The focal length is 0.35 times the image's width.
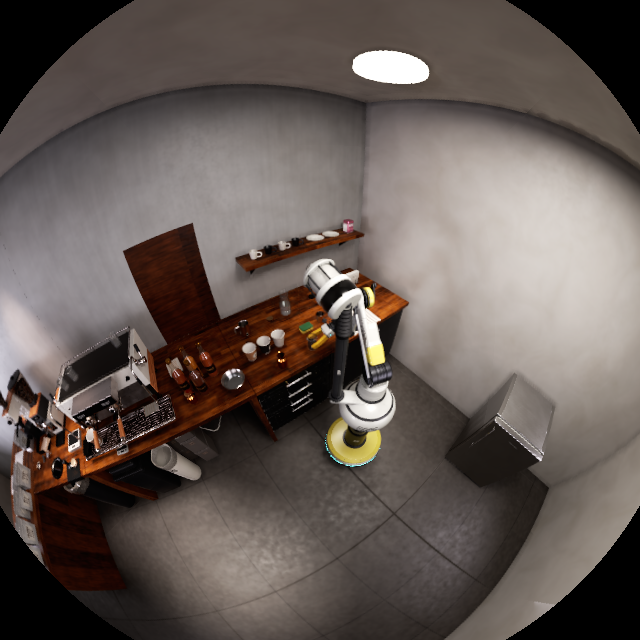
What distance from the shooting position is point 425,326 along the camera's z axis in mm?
2040

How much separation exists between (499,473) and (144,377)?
263.6 centimetres

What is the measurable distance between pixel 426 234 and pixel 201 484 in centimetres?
295.9

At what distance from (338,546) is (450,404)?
1.822m

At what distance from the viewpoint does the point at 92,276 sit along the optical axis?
35.10 inches

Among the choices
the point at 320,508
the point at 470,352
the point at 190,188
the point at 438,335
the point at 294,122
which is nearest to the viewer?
the point at 190,188

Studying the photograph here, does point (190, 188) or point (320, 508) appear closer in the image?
point (190, 188)

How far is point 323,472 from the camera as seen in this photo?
1.618m

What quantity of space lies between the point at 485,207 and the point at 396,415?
2.009 metres

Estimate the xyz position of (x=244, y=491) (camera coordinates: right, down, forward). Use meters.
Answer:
(-0.649, 1.474, 1.442)

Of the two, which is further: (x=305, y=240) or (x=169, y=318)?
(x=305, y=240)

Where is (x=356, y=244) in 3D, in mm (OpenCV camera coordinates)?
(398, -822, 2313)

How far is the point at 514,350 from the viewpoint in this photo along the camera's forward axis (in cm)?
129.6

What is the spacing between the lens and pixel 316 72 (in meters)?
0.740

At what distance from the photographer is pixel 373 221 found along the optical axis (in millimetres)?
2028

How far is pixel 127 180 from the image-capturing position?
2.545 feet

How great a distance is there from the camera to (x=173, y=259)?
126.1 centimetres

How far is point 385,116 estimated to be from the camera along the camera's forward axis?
129.4 cm

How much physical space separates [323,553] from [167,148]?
3.001 meters

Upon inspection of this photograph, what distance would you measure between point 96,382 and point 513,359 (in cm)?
290.8

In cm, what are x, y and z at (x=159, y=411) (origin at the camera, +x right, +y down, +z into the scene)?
(-100.7, 57.4, 106.2)

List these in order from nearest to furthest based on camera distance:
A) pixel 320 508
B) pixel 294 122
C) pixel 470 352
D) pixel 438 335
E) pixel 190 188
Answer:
1. pixel 190 188
2. pixel 294 122
3. pixel 320 508
4. pixel 470 352
5. pixel 438 335
